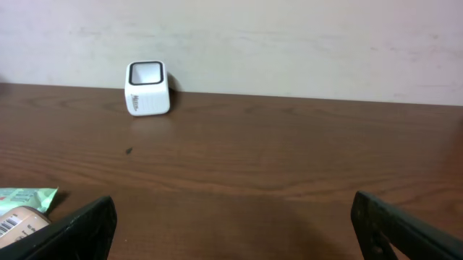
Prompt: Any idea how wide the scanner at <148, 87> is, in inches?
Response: 3.3 in.

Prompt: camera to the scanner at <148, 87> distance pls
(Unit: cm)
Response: 46.6 cm.

